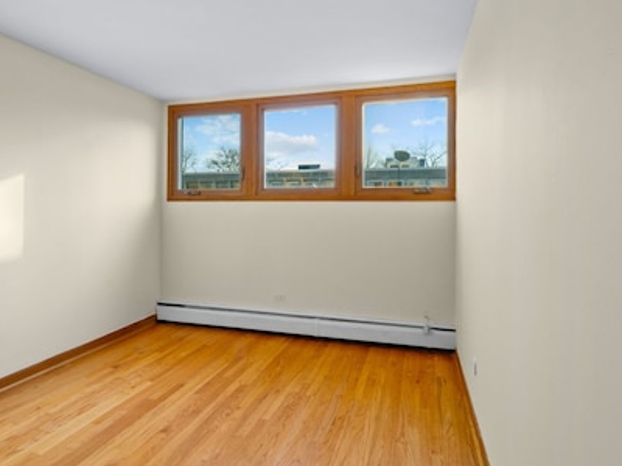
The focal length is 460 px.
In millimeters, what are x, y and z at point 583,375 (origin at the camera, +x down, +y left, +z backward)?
(296, -555, -1009)

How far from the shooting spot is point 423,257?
4.47 metres

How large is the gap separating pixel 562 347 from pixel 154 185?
4.60 m

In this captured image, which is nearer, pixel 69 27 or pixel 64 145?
pixel 69 27

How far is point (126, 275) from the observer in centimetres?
450

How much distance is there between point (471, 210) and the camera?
3.11 meters

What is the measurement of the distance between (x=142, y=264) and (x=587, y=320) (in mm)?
4478

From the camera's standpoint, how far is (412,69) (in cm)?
420

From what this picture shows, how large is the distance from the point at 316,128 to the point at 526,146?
339cm

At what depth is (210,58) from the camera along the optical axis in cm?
372

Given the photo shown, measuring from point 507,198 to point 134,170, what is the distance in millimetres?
3819

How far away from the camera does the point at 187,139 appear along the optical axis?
5.20 metres

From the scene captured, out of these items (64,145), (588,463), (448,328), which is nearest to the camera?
(588,463)

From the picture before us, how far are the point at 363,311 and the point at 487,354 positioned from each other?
2254 mm

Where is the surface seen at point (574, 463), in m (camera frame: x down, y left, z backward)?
(0.50, -0.56, -1.04)

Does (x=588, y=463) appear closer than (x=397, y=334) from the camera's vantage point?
Yes

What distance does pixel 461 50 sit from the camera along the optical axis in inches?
149

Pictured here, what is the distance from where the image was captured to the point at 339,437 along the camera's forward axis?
102 inches

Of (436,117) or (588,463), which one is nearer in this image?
(588,463)

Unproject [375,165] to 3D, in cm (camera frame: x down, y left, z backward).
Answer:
(-66, -61, -467)

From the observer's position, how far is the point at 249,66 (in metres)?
3.95

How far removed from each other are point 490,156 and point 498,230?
1.47 feet

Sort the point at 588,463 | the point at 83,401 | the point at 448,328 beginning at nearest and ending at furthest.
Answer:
the point at 588,463, the point at 83,401, the point at 448,328
